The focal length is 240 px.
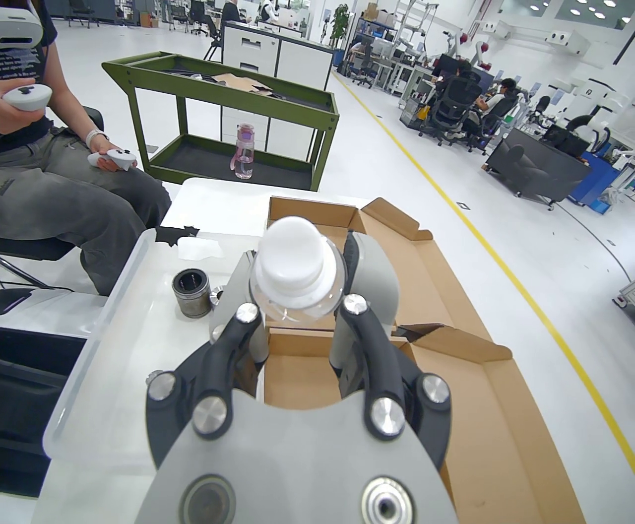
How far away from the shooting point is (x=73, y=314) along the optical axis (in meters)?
0.565

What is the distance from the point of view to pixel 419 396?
6.6cm

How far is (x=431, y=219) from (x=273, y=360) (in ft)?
6.395

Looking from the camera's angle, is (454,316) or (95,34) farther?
(95,34)

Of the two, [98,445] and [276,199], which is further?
[276,199]

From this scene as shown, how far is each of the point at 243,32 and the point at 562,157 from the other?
3499mm

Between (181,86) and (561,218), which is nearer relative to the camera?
(181,86)

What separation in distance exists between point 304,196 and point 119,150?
54.1 cm

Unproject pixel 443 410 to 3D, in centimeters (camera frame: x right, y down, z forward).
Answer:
(3.8, 4.4, 6.3)

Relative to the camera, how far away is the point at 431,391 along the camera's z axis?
6.7 centimetres

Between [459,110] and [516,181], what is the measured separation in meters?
1.293

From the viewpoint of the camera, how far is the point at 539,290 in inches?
62.99

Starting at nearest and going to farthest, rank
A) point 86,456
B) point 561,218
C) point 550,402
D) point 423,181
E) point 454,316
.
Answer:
point 86,456 → point 454,316 → point 550,402 → point 423,181 → point 561,218

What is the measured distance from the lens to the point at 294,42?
1416 mm

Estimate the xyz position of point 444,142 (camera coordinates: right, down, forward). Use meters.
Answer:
(2.230, -1.792, 3.781)

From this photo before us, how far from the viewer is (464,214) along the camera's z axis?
84.02 inches

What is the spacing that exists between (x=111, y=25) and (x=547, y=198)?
28.452 feet

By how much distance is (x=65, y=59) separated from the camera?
275.0cm

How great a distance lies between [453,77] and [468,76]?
249 millimetres

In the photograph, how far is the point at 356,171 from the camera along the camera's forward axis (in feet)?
7.349

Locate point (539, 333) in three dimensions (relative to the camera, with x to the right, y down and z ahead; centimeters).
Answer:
(138.2, 49.1, 131.1)

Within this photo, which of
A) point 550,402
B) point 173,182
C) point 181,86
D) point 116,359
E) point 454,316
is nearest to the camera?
point 116,359

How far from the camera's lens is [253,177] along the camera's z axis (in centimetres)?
106.2
